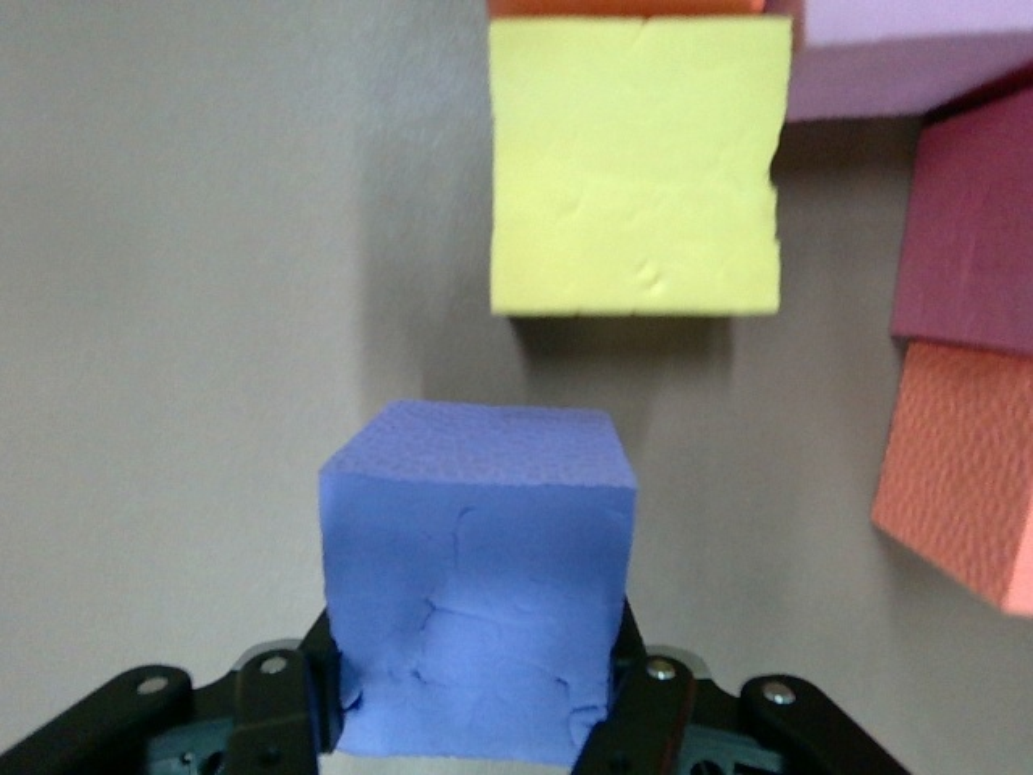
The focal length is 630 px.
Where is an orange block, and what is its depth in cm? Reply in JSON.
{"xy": [956, 488], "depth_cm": 16.4}
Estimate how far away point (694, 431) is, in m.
0.197
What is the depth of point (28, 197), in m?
0.189
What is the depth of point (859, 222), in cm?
18.6
